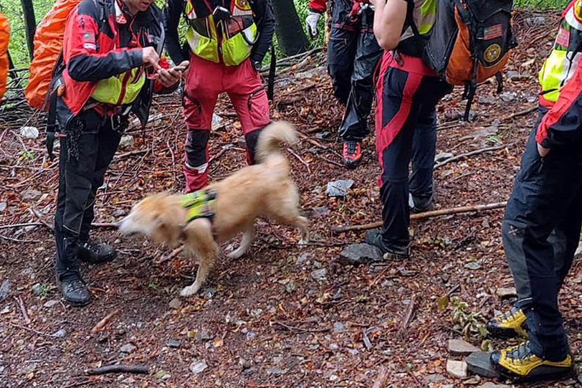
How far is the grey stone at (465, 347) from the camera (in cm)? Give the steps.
Edge pixels: (447, 346), (479, 348)
Physical size ≈ 22.1 cm
Size in the image = √((479 − 447)² + (348 − 346)²) = 32 px
Focal length ≈ 610 px
Distance = focal length × physical size ÷ size in the image = 610 × 22.1 ÷ 32 = 421.3 cm
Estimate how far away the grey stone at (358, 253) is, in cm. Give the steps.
Edge pixels: (339, 255), (381, 251)
Physical size ≈ 36.7 cm
Size in the image = √((381 − 339)² + (255 − 251)²) = 42 px
Distance = focal length × physical size ÷ size in the image = 610 × 36.7 ÷ 42 = 533.0 cm
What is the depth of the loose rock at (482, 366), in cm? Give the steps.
Edge pixels: (466, 357), (500, 376)
Physical size ≈ 24.7 cm
Size in the image = √((500 − 466)² + (376 − 357)²) = 39 px
Distance = focal length × physical size ÷ size in the image = 610 × 24.7 ÷ 39 = 386.3 cm
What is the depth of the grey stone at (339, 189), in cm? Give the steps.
Edge pixels: (326, 185), (352, 185)
Physical size ≈ 28.2 cm
Size in the image = 352 − 326 = 26 px
Distance = focal length × physical size ÷ size in the image = 610 × 28.2 ÷ 26 = 661.6 cm
